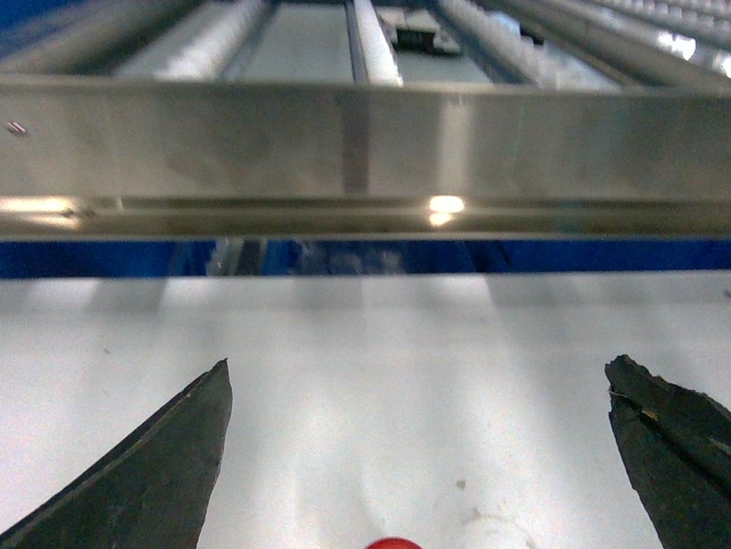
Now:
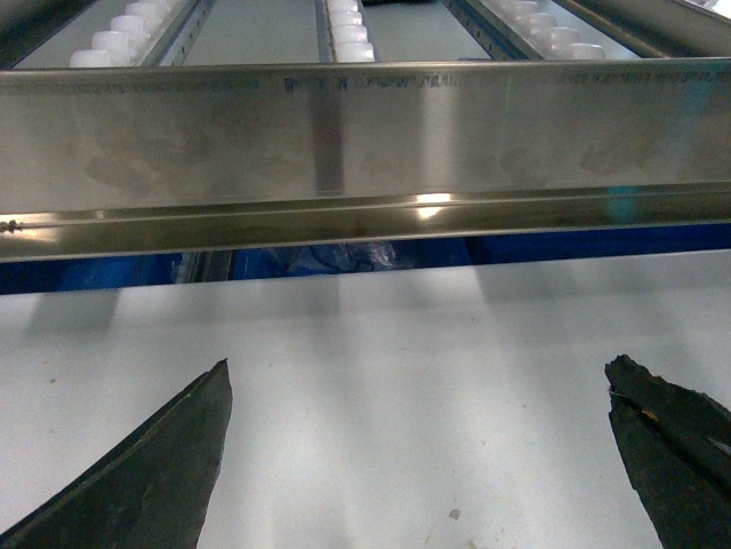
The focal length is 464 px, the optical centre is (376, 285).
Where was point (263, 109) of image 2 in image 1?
[313, 118]
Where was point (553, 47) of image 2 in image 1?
[558, 82]
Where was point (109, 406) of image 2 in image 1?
[155, 376]
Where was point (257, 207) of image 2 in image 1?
[299, 203]
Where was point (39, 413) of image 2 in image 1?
[95, 378]
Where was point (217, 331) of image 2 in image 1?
[252, 318]
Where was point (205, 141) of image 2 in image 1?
[263, 143]
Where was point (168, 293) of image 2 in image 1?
[211, 284]
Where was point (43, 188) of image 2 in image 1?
[128, 177]
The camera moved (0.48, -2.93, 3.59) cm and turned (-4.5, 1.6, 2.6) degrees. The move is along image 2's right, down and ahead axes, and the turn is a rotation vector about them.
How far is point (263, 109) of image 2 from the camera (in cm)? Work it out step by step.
In image 1: (313, 118)
Lens distortion: small
With the camera's turn undone = (313, 118) rotated by (4.5, -1.6, -2.6) degrees = (289, 78)
Disparity in y = 78 − 109 = -31 px
Pixels from centre = 78 − 285 = -207 px
Depth = (focal length × move down − pixels from centre × move ahead) ÷ disparity = (464 × (-2.93) − (-207) × 3.59) ÷ (-31) = (-1359.52 − (-743.13)) ÷ (-31) = -616.39 ÷ (-31) = 19.9 cm
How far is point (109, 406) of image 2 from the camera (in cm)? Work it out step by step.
In image 1: (155, 376)
Lens distortion: small
With the camera's turn undone = (155, 376) rotated by (4.5, -1.6, -2.6) degrees = (145, 350)
Disparity in y = 350 − 406 = -56 px
Pixels from centre = 350 − 285 = 65 px
Depth = (focal length × move down − pixels from centre × move ahead) ÷ disparity = (464 × (-2.93) − 65 × 3.59) ÷ (-56) = (-1359.52 − 233.35) ÷ (-56) = -1592.87 ÷ (-56) = 28.4 cm
